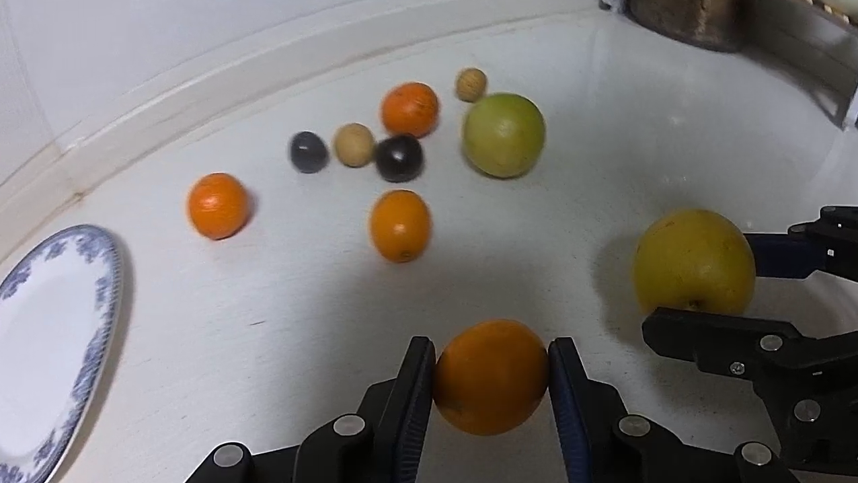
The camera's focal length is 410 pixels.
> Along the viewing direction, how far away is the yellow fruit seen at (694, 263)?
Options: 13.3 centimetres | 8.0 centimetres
13.3 centimetres
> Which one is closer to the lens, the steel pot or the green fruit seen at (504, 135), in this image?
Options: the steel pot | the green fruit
the green fruit
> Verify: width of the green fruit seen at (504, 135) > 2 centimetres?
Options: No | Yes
Yes
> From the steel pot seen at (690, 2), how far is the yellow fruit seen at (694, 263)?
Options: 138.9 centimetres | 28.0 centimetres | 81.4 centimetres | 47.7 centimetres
47.7 centimetres
